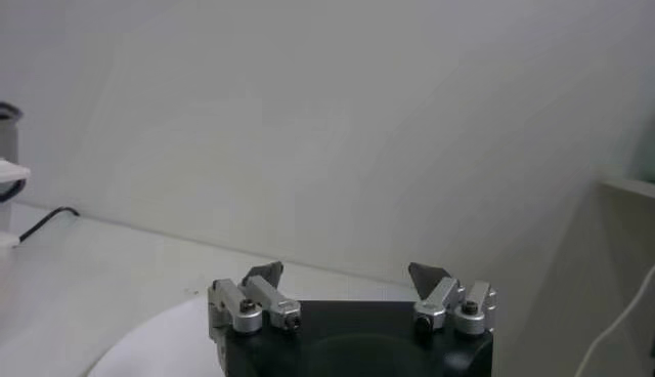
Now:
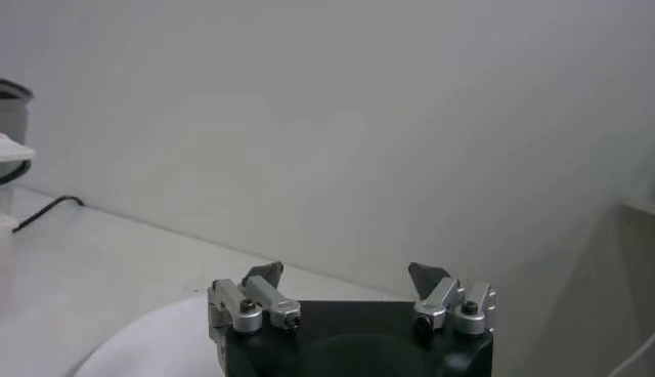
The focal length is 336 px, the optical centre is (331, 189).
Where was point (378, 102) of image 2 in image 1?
[363, 99]
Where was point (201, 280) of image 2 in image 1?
[200, 280]
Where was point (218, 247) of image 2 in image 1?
[215, 249]
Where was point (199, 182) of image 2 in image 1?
[192, 187]
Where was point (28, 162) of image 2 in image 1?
[22, 181]
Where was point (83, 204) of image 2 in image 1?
[79, 214]
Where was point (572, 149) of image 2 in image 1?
[554, 134]
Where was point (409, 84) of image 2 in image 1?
[393, 79]
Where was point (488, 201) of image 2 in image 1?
[475, 189]
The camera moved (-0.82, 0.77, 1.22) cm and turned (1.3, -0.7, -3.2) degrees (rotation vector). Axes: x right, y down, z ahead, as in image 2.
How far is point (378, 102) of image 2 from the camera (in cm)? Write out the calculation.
Match in image 1: (363, 99)
Lens distortion: small
With the camera's turn undone = (363, 99) rotated by (-1.3, 0.7, 3.2) degrees = (372, 109)
Shift in y = 109 - 102 = 7 px, too small to triangulate
Depth: about 52.4 cm
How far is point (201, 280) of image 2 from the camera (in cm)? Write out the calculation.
Match in image 1: (200, 280)
Lens distortion: small
With the camera's turn undone = (200, 280) rotated by (-1.3, 0.7, 3.2) degrees = (199, 280)
Shift in x = 199 - 201 = -2 px, too small to triangulate
Depth: about 49.1 cm
